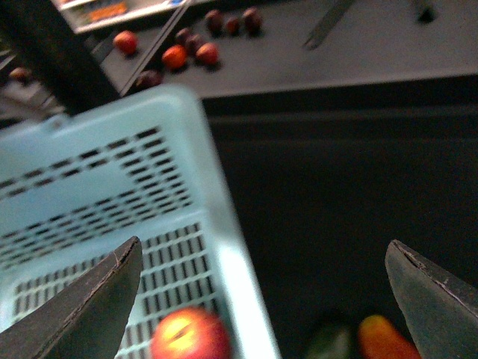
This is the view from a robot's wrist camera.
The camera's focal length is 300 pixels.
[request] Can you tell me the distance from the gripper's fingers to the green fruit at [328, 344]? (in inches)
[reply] around 15.3 inches
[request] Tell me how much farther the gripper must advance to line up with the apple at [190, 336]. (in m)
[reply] around 0.084 meters
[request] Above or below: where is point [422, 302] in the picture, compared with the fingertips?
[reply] below
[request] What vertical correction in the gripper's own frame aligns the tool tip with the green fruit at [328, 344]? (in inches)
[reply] 13.0 inches down
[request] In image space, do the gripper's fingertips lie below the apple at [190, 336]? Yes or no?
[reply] no
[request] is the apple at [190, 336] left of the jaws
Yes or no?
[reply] yes
